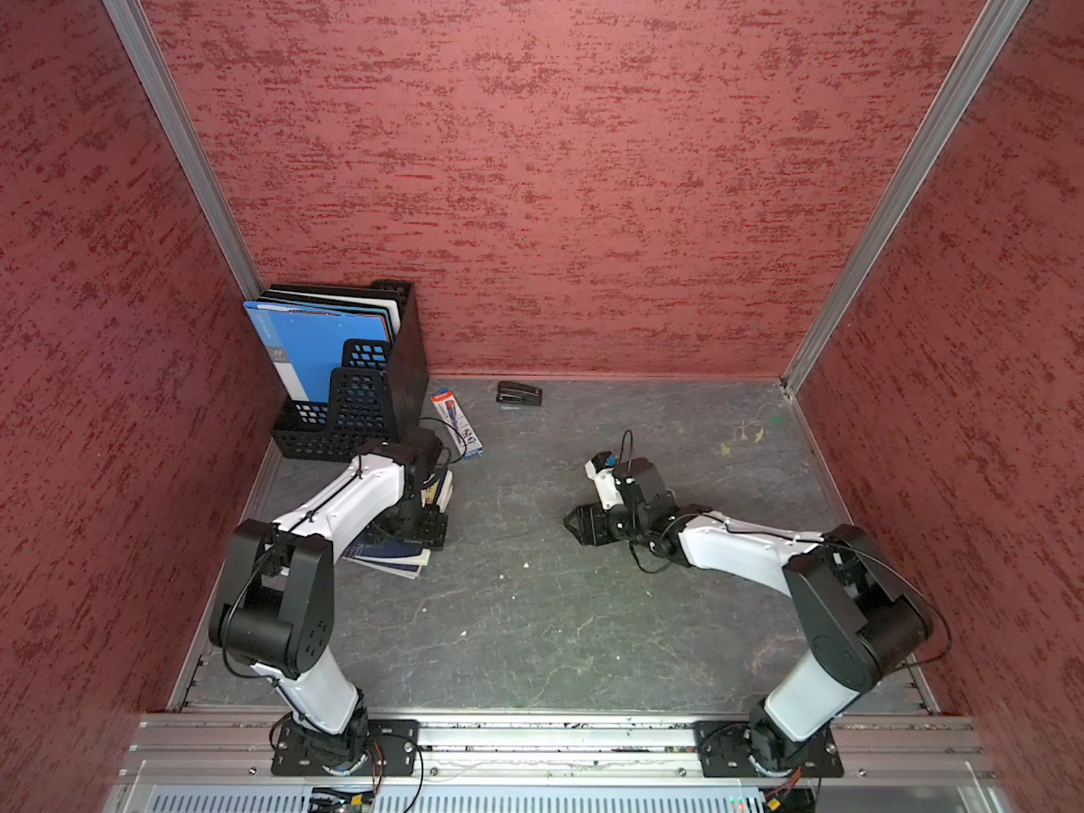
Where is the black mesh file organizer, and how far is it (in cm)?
(381, 386), 88.2 cm
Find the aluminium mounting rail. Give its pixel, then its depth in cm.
(503, 751), 76.8 cm
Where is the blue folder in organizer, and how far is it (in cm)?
(306, 345), 94.0 cm
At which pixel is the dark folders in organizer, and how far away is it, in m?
(317, 296), 0.926 m
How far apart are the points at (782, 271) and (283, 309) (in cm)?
95.2
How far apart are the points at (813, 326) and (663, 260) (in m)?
0.40
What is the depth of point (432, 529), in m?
0.82
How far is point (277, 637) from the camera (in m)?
0.47
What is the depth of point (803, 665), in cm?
56.5
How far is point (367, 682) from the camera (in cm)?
81.7
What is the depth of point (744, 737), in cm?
75.4
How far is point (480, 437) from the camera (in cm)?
112.5
